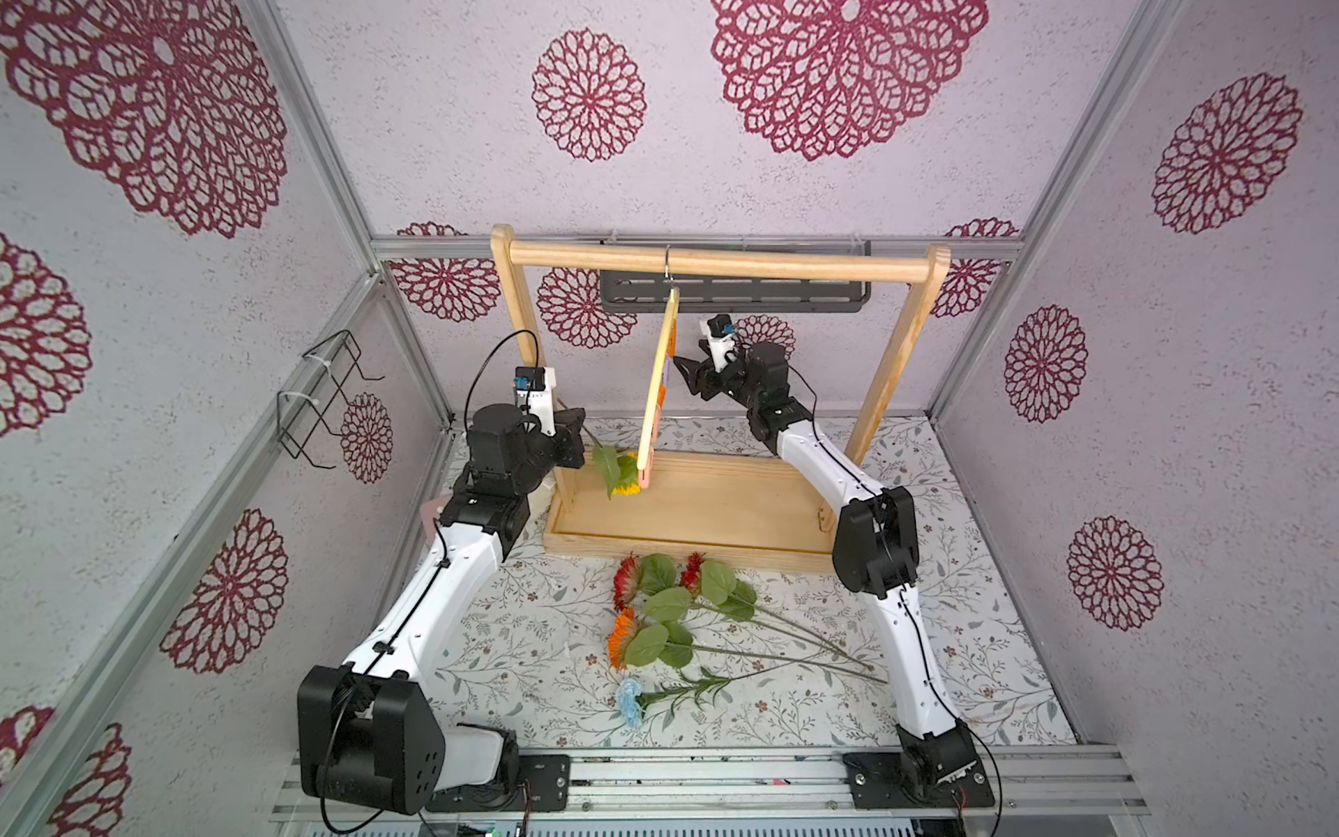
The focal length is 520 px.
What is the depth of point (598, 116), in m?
0.803
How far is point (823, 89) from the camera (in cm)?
77.5
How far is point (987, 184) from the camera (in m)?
0.885
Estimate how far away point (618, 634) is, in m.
0.825
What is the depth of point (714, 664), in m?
0.870
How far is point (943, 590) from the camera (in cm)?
95.6
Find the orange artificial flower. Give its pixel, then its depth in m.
(632, 642), 0.819 m
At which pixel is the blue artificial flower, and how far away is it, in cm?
(630, 699), 78.7 cm
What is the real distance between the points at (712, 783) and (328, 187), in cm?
111.3
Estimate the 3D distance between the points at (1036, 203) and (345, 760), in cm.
123.3
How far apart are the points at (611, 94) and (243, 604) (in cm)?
88.9
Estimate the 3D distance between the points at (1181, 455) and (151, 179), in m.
1.281
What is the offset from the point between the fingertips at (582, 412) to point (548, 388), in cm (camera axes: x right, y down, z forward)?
-2.8, -2.1, -10.6
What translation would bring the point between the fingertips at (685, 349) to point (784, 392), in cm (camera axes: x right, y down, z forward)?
15.4, 9.8, -13.6
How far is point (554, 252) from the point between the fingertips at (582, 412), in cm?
24.2
